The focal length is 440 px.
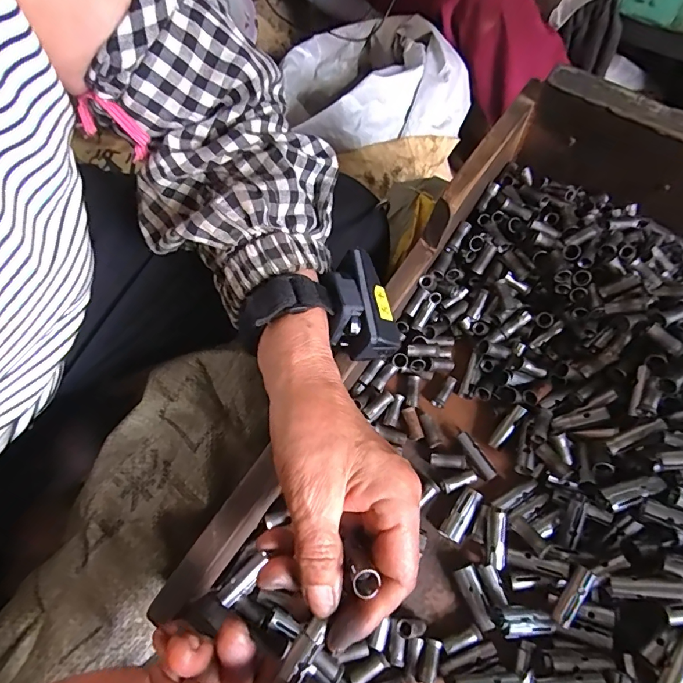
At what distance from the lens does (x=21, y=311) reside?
0.26m

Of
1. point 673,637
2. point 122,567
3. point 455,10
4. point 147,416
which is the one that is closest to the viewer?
point 673,637

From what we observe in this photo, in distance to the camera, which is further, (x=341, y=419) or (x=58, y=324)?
(x=58, y=324)

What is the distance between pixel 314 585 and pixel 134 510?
0.18 metres

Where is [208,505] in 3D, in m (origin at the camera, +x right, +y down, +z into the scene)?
(-0.097, 0.119, 0.320)

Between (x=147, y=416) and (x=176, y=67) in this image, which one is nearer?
(x=176, y=67)

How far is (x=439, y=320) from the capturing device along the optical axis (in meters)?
0.36

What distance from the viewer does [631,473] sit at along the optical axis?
0.921 feet

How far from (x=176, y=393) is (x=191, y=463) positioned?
0.06 m

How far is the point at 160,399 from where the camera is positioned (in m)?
0.34

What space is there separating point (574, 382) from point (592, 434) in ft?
0.12

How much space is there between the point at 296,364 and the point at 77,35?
20.5 cm

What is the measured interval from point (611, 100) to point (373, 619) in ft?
1.20

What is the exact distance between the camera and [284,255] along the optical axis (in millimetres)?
264

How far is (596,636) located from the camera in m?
0.27

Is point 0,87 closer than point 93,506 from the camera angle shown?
Yes

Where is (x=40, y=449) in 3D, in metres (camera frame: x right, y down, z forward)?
(-0.359, 0.130, 0.526)

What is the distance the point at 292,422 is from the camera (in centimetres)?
21.5

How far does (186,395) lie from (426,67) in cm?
61.5

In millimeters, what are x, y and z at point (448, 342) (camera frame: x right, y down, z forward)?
(87, 1, 357)

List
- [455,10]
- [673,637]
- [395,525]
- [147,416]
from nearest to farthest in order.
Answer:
[395,525]
[673,637]
[147,416]
[455,10]

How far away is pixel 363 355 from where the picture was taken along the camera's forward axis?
0.28 m

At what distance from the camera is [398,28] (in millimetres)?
744
